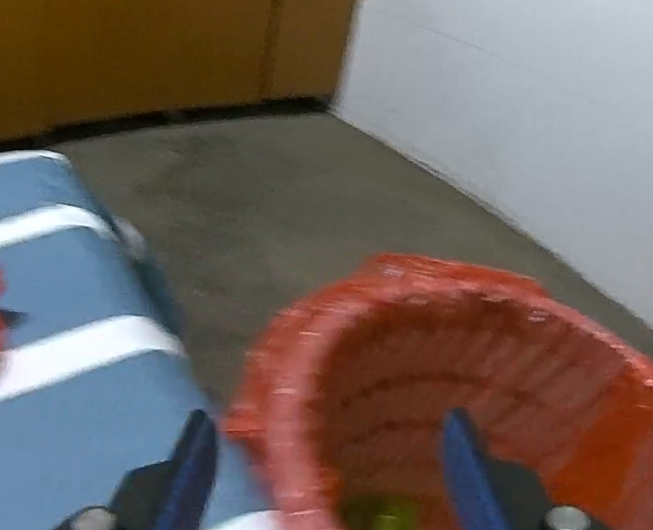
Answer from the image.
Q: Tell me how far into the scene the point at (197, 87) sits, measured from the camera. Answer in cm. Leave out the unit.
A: 171
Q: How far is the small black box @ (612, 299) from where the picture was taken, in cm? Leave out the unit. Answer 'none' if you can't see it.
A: none
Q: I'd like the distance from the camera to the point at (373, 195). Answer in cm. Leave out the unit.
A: 159
